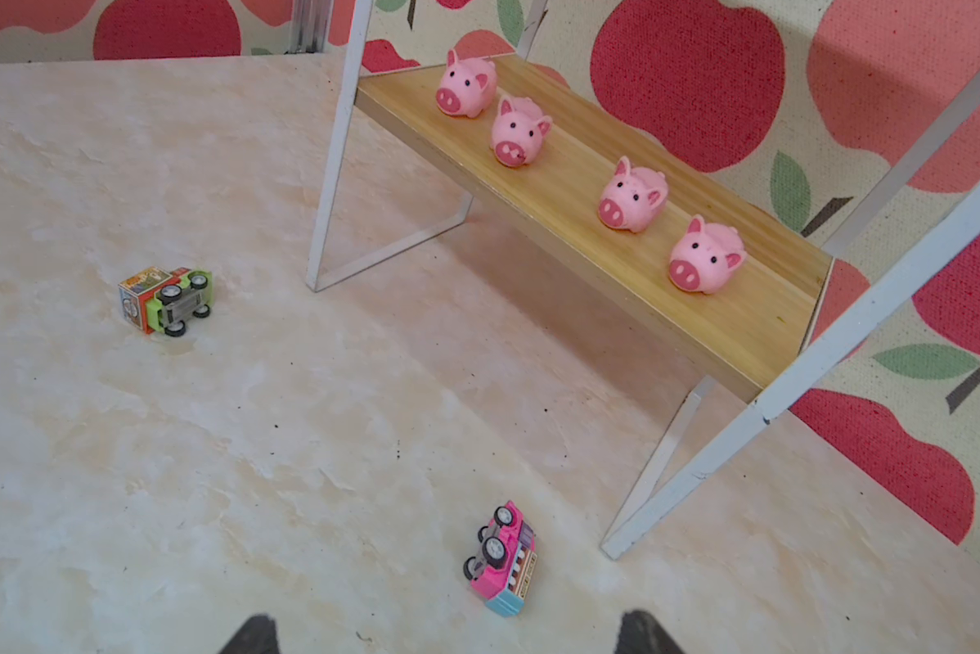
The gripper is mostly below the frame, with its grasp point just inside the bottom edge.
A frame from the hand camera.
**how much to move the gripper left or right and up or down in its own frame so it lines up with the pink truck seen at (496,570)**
Aligning the claw with the pink truck seen at (496,570) in the tool frame takes 28 mm to the right and 156 mm down.

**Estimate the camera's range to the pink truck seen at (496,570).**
The pink truck seen at (496,570) lies at roughly 303 mm from the camera.

